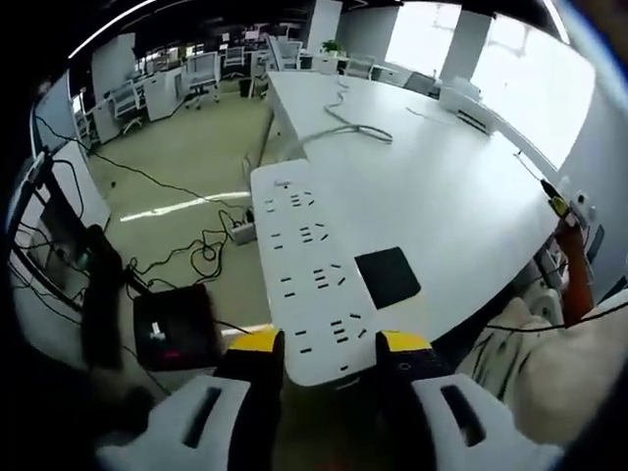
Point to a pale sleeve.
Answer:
[564, 368]

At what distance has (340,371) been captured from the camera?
0.372 ft

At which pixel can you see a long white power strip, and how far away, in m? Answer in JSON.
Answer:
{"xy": [312, 280], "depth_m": 0.152}

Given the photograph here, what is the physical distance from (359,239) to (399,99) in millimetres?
852

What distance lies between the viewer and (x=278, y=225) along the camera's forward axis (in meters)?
0.179

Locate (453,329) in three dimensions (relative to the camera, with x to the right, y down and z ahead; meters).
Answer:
(0.121, 0.088, 0.155)

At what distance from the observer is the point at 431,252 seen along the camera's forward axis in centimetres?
20.4

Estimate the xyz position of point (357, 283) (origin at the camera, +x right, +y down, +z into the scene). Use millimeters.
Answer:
(24, 35, 153)

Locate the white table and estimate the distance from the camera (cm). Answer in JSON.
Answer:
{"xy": [461, 211], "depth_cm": 26.3}

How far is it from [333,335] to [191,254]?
1076 millimetres

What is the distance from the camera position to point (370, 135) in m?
0.355

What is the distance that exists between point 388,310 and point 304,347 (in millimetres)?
76

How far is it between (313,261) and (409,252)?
0.336 ft

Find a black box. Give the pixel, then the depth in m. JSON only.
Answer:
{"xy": [172, 329], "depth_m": 0.632}

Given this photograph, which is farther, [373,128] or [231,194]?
[231,194]

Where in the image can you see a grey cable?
(355, 128)

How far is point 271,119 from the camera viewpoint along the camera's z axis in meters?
0.794

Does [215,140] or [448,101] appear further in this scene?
[215,140]

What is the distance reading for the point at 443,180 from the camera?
1.015ft

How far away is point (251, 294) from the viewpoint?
0.875 metres

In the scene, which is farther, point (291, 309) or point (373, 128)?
point (373, 128)

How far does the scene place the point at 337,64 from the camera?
2.382m
